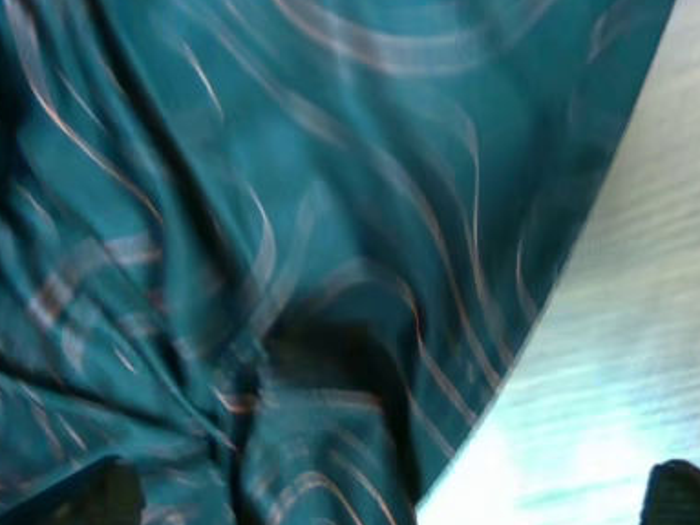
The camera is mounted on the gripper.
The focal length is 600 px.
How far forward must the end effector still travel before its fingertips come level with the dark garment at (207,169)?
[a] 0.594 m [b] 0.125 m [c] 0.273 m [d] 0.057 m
[b]
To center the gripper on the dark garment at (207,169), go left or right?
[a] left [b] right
[a]
